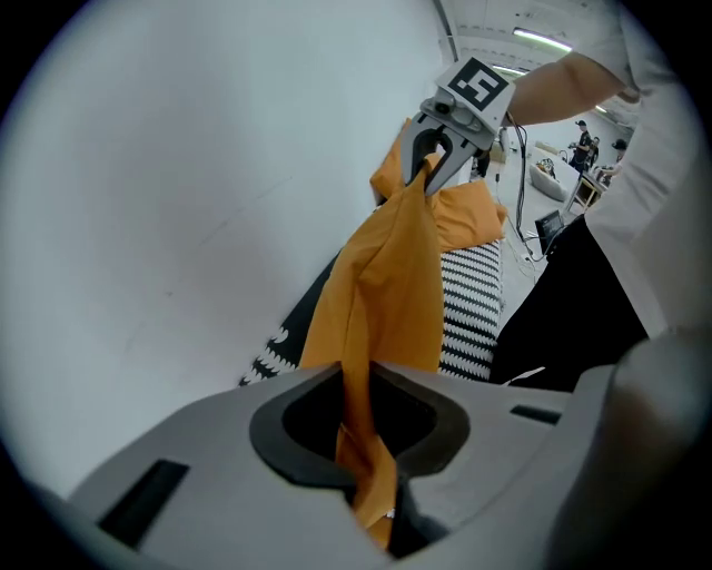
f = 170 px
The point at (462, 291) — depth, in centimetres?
The camera is separated from the point at (462, 291) by 70.6 centimetres.

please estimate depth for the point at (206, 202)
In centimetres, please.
Seen from the camera, the point at (206, 202) lies at a depth of 21.1 centimetres.

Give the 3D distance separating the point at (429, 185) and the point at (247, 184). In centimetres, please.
The distance of the point at (429, 185) from the point at (247, 184) is about 32.1 centimetres.

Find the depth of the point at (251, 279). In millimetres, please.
Measured from the camera, the point at (251, 279) is 340 millimetres away.

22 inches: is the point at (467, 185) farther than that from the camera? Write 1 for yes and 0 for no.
1

